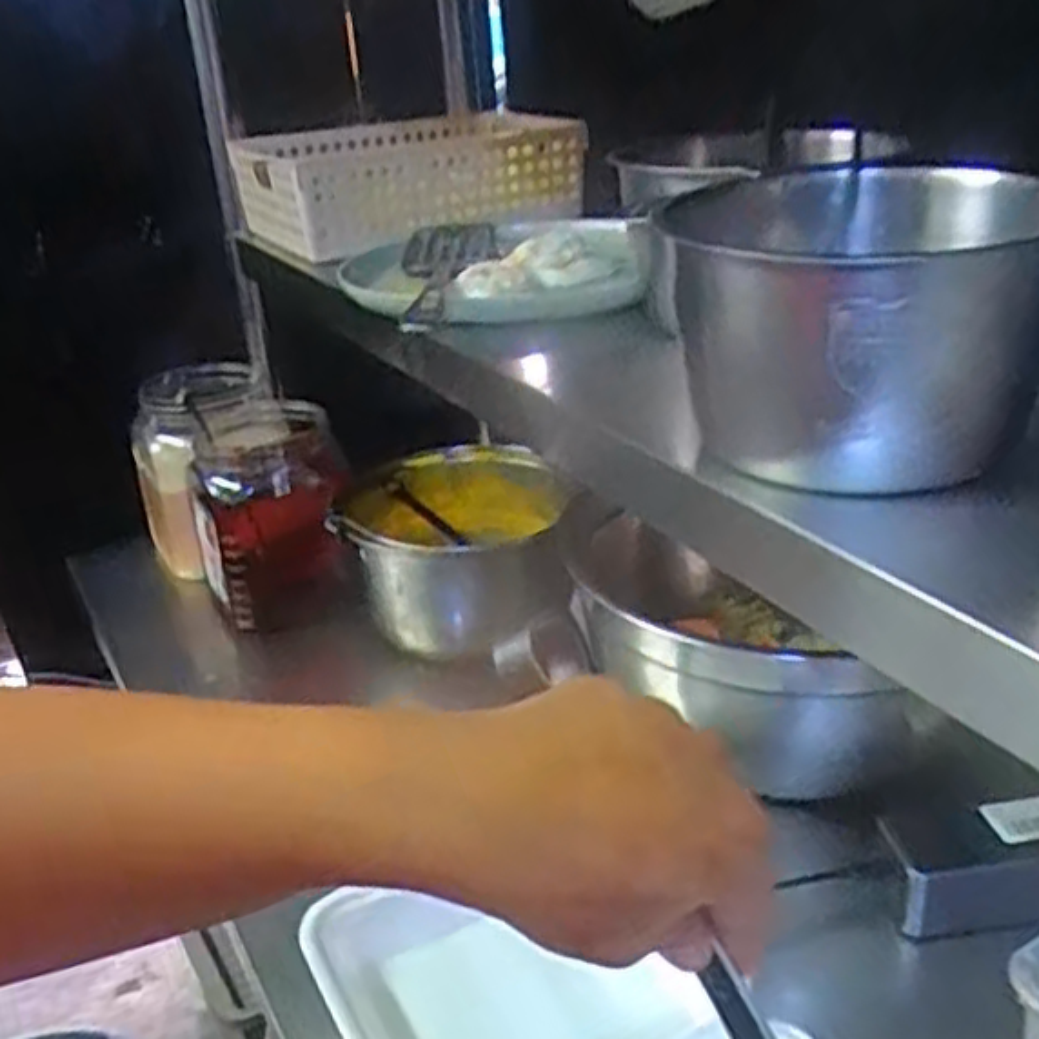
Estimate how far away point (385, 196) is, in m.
0.953
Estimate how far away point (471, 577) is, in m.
0.866
